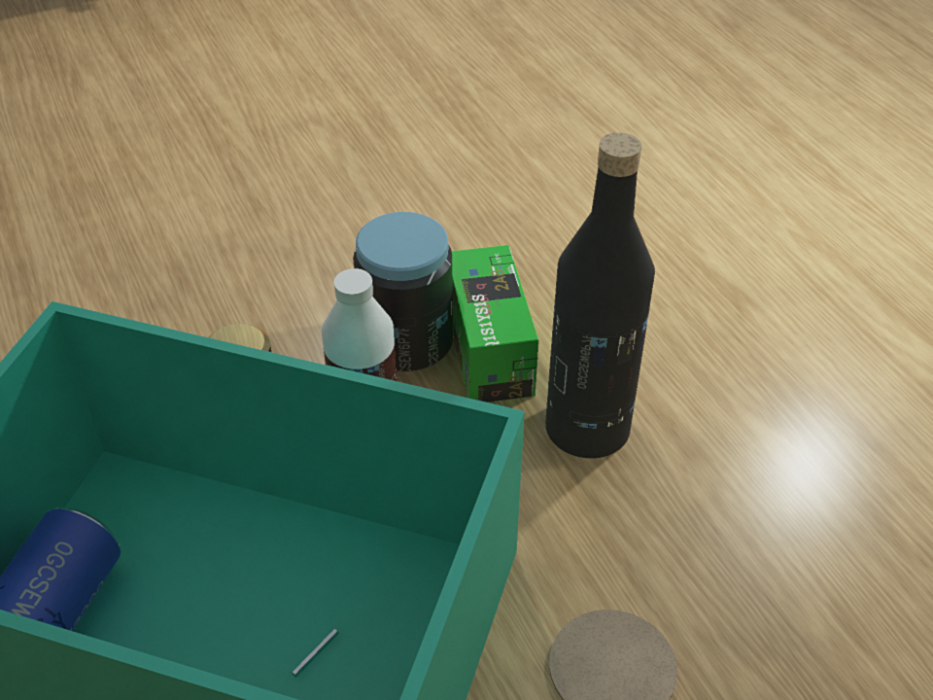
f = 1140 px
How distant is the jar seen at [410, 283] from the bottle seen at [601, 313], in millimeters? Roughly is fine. Close to 193 mm.
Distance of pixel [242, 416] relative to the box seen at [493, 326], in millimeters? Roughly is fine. About 239 mm.
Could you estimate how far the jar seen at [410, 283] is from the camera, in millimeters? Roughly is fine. The depth is 988 mm.
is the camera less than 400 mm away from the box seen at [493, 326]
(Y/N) N
